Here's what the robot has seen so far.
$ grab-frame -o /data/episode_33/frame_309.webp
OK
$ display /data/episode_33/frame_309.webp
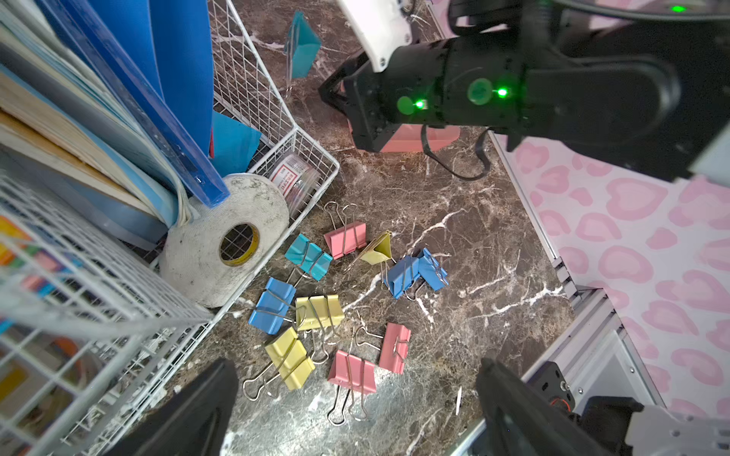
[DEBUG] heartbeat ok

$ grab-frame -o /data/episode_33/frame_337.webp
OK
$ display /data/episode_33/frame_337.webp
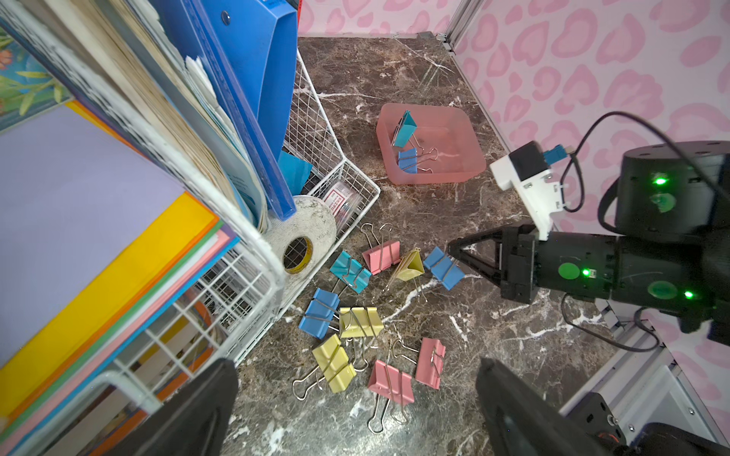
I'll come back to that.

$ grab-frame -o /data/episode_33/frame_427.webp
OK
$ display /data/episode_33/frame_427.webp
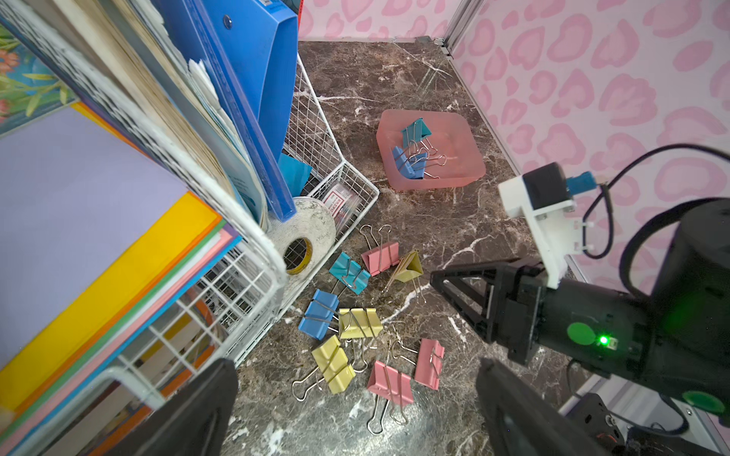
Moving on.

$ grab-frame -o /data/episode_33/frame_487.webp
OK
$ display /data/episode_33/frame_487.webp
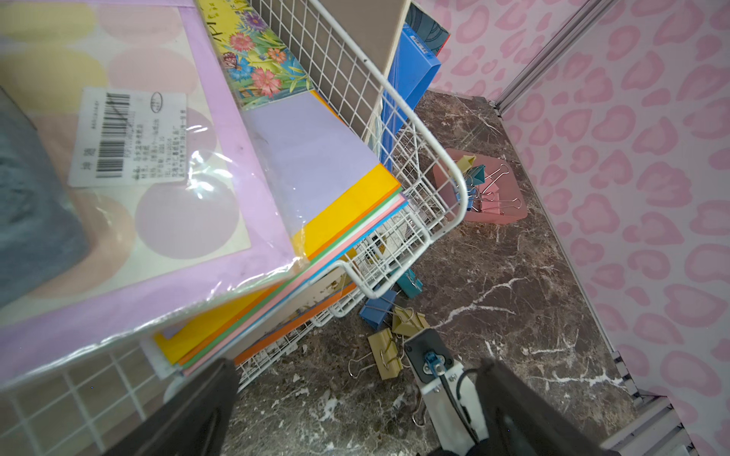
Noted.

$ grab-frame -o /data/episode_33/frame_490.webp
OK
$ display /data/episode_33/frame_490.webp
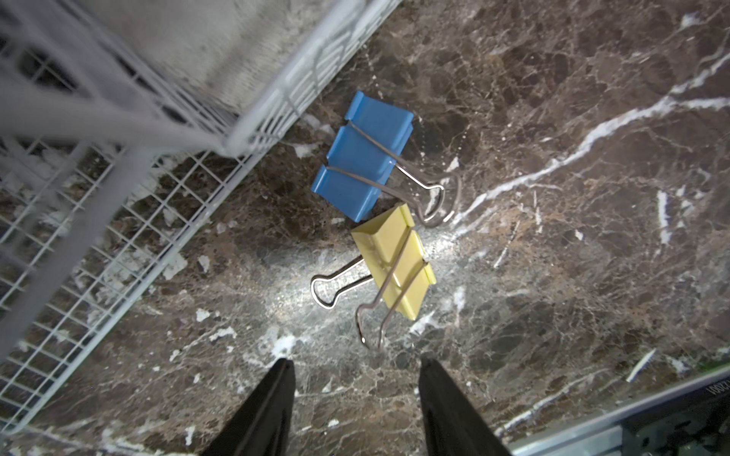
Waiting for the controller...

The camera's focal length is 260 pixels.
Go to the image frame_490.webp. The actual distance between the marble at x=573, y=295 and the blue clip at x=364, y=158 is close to 17.5 cm.
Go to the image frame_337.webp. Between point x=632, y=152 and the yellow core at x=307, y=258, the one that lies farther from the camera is the yellow core at x=307, y=258.
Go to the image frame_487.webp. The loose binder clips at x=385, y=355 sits 32.5 cm from the camera.
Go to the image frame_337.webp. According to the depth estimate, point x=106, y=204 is 11.1 cm from the camera.
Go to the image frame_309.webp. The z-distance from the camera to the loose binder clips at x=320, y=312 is 29.6 cm.
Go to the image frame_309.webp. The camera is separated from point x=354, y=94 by 20.0 cm.
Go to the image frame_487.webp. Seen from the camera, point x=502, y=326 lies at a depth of 42.4 cm.
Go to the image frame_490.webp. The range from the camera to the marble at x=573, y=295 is 17.7 cm.
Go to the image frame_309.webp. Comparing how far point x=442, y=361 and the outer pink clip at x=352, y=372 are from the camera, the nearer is the outer pink clip at x=352, y=372.
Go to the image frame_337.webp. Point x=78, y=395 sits 9.1 cm from the camera.
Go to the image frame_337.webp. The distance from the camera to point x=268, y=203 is 22.7 cm.
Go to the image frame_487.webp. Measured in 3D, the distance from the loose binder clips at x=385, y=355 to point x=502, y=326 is 22.8 cm.
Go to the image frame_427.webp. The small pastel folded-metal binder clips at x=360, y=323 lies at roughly 32.0 cm from the camera.
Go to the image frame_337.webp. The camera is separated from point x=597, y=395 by 38.4 cm.
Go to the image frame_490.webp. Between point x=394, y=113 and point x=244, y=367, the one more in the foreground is point x=394, y=113.
